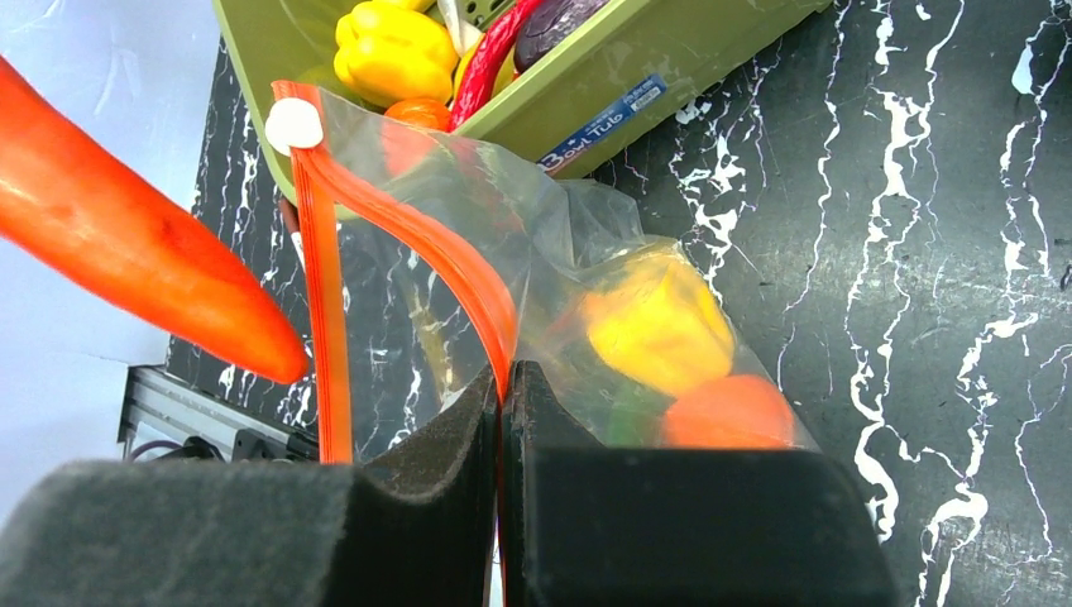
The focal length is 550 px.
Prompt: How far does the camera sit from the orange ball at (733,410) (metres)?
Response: Around 0.324 metres

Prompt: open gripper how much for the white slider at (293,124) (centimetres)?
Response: Around 1.6 centimetres

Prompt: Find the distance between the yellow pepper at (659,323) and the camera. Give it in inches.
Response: Around 12.8 inches

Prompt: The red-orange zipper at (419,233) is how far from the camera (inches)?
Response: Around 5.9 inches

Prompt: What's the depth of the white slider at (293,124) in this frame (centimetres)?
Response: Around 16.7 centimetres

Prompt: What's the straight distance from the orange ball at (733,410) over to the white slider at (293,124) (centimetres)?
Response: Around 27.3 centimetres

